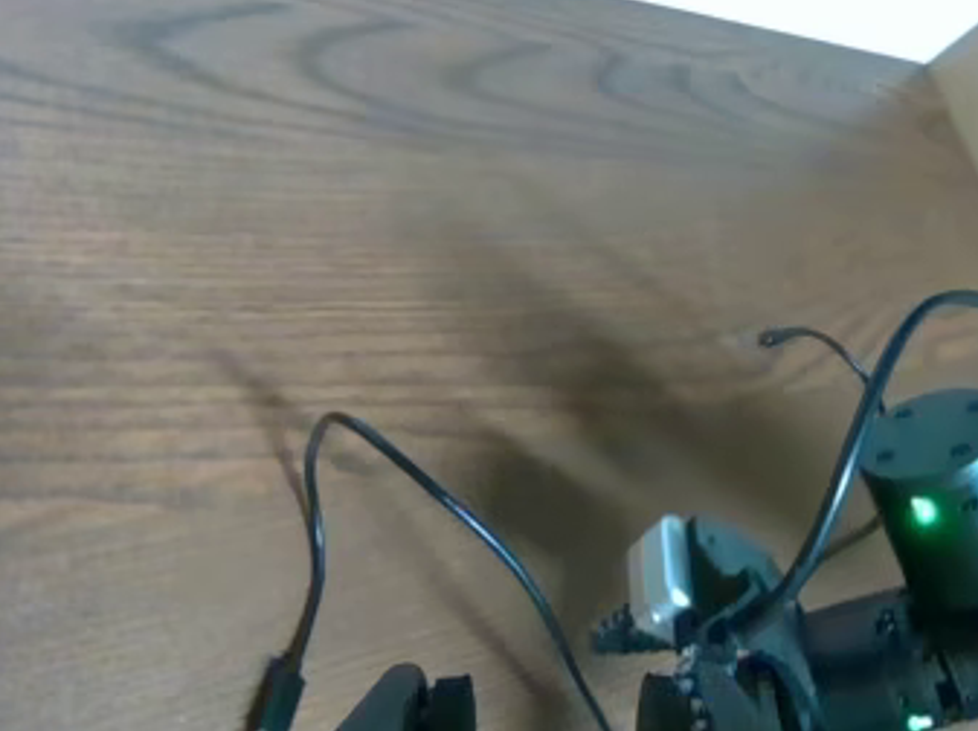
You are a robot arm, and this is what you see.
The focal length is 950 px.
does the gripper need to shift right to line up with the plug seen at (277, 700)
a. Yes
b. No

b. No

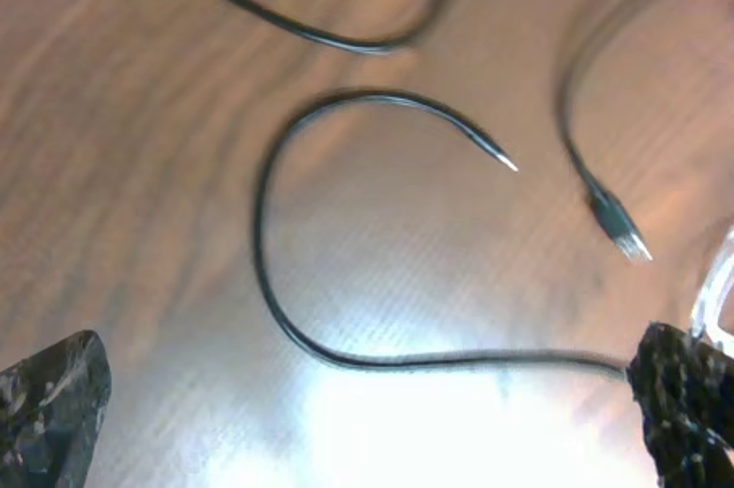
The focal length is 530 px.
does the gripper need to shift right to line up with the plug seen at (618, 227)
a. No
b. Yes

b. Yes

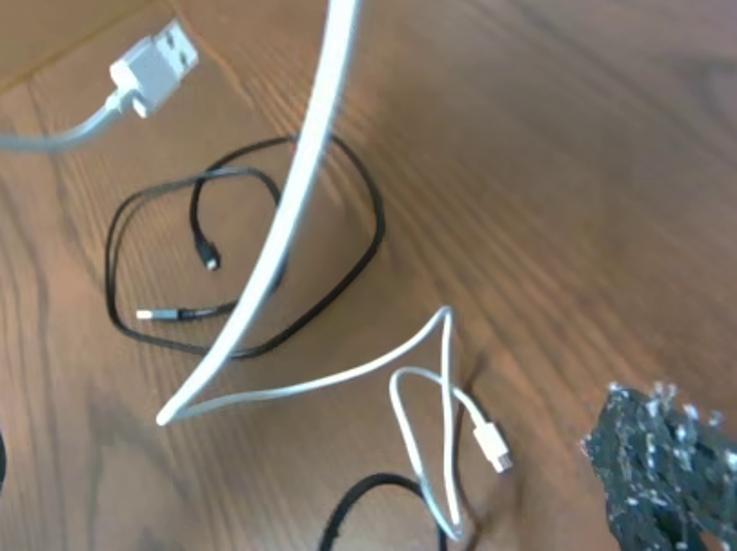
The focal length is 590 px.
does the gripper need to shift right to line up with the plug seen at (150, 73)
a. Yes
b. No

b. No

